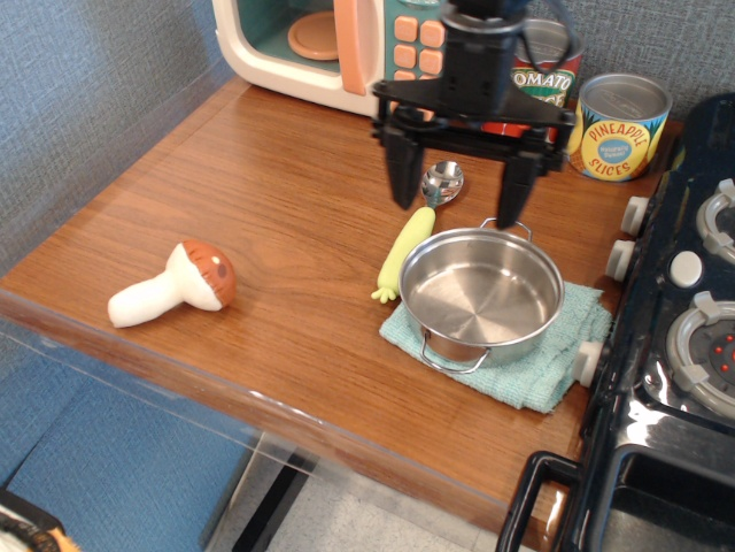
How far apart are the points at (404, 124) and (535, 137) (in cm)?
6.5
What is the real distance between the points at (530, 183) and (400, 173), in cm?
6.7
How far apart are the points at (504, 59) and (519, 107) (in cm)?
3.3
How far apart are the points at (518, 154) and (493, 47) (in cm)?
5.6
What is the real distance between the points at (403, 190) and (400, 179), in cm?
0.7
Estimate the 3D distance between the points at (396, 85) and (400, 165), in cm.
4.0
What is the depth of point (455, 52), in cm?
31.5
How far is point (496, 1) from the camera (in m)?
0.29
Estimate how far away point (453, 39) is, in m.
0.31
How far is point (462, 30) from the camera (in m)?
0.30
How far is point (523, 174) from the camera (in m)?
0.34
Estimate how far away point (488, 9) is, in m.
0.30
